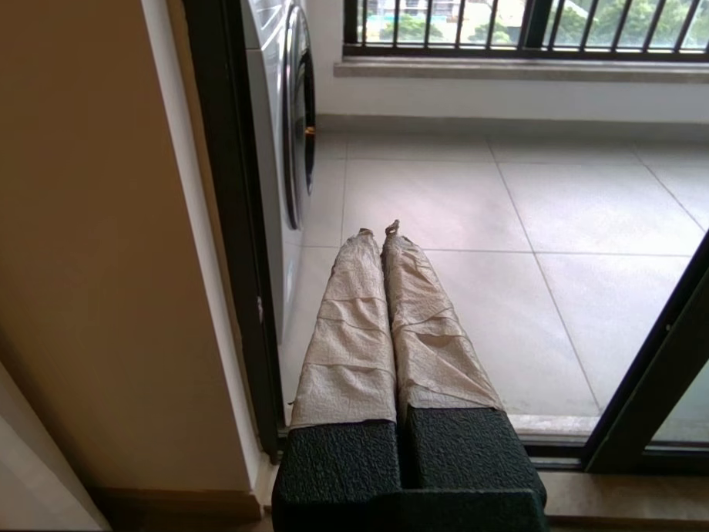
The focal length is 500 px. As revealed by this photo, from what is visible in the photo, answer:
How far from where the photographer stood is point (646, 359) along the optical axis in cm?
84.0

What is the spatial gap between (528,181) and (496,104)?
0.465 metres

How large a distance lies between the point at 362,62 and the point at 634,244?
1.268m

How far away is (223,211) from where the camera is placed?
0.532 m

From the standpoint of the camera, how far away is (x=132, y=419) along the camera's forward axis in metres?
0.580

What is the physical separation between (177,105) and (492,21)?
2049mm

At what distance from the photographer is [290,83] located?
977mm

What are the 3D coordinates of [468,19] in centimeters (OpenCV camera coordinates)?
(47.2, -102.2, 210.7)

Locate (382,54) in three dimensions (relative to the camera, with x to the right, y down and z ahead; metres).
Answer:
(0.117, -0.913, 2.182)

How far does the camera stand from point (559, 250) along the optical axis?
5.359 feet

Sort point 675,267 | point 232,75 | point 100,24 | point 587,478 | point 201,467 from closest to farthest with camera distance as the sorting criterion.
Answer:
1. point 100,24
2. point 232,75
3. point 201,467
4. point 587,478
5. point 675,267

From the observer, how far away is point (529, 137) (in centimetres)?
224.0

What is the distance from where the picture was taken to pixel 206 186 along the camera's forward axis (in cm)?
50.1

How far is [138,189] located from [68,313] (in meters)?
0.155

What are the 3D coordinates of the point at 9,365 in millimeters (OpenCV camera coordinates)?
(-349, 100, 485)

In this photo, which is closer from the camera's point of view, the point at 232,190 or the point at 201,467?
the point at 232,190

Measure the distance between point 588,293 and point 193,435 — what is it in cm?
123.3

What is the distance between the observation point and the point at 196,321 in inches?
20.23

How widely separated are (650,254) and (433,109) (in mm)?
1074

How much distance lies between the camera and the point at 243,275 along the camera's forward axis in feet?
1.946

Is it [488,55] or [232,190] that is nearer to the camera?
[232,190]

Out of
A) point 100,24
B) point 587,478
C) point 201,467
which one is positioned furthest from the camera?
point 587,478

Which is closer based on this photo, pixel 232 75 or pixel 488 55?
pixel 232 75
